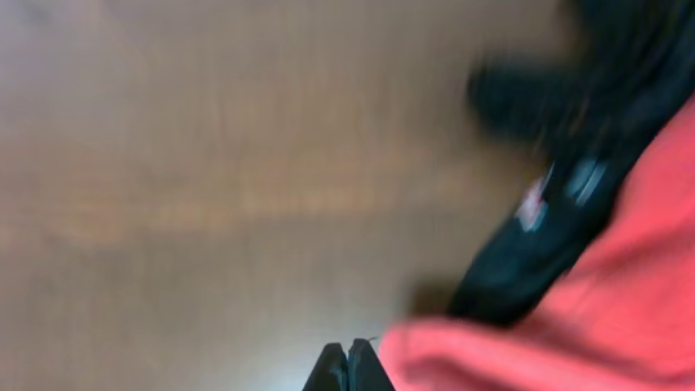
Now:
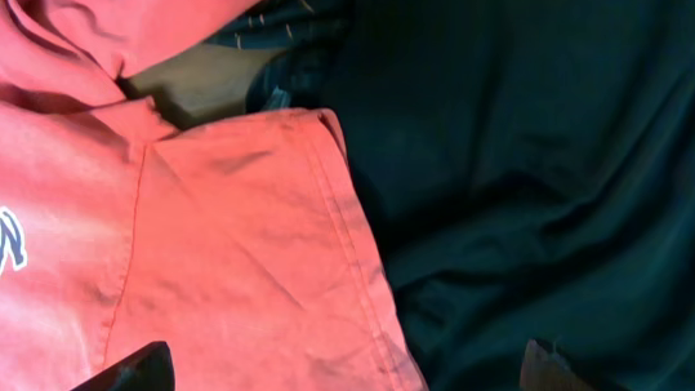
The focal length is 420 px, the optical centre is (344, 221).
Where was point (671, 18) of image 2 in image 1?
out of view
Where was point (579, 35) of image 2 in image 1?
out of view
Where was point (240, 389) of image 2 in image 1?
out of view
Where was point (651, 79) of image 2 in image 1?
out of view
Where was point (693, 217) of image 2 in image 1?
out of view
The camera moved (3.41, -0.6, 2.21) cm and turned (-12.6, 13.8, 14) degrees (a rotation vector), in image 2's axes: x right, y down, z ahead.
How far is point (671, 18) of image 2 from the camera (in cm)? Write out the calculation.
Match in image 1: out of view, so can't triangulate
Depth ≈ 26.2 cm
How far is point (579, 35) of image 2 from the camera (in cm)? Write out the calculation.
Match in image 1: out of view, so can't triangulate
Depth ≈ 26.6 cm
